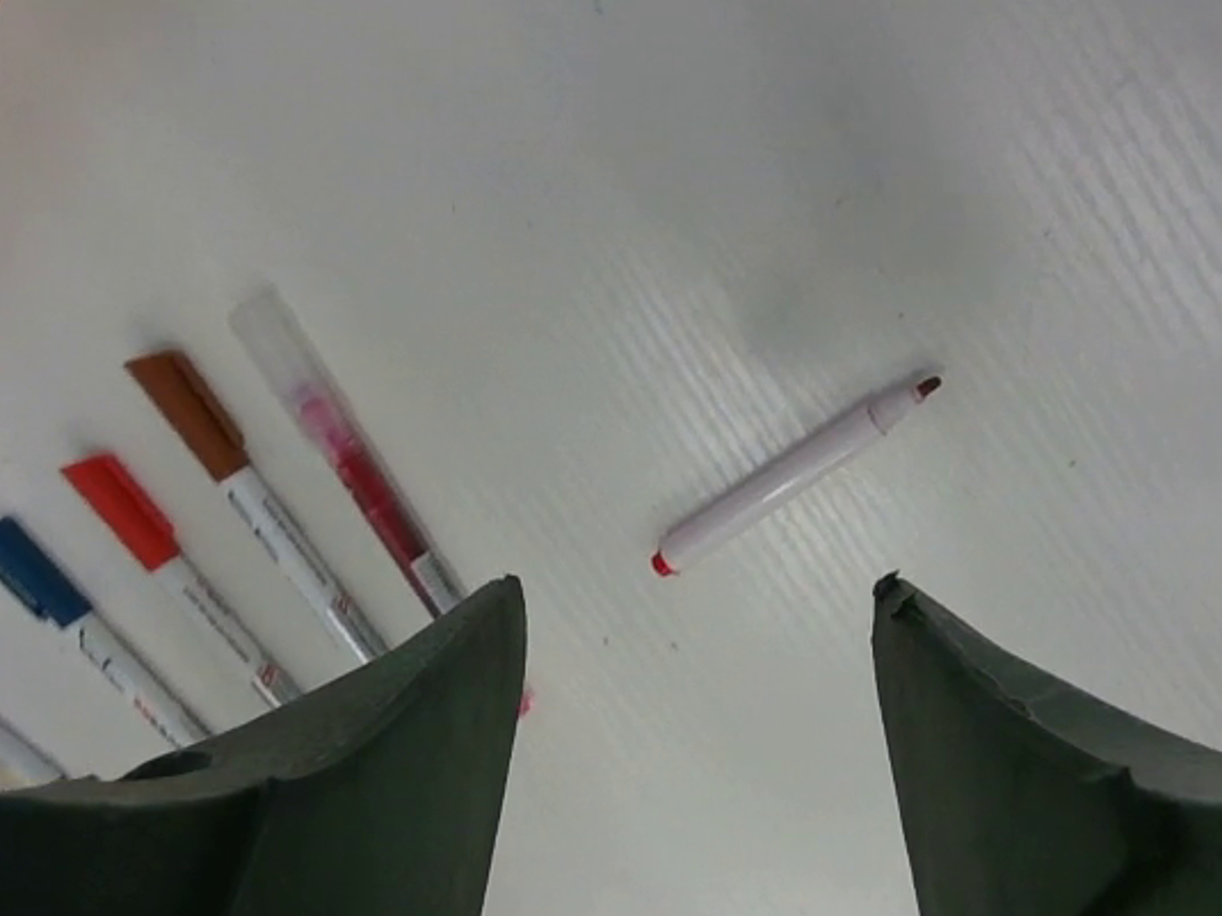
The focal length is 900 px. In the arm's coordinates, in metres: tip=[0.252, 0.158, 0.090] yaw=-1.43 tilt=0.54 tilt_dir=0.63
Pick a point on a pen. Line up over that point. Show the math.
Pen: pixel (10, 553)
Spot straight below the gripper: (785, 431)
Offset right in the image ~ -0.258 m
Offset up in the image ~ -0.064 m
Image right, in the arm's axes = (cos(yaw), sin(yaw)) = (cos(-1.43), sin(-1.43)) = (0.140, -0.990)
Image up, in the arm's axes = (-sin(yaw), cos(yaw)) = (0.990, 0.140)
Move = offset right * image right + offset up * image up = -0.258 * (0.140, -0.990) + (-0.064) * (0.990, 0.140) = (-0.099, 0.246) m
Target = tip + move = (0.252, 0.158) + (-0.099, 0.246) = (0.153, 0.404) m
Distance to move = sqrt((-0.099)**2 + 0.246**2) = 0.265 m
Lined up before moving (within 0.02 m)? 0.265 >= 0.02, so no
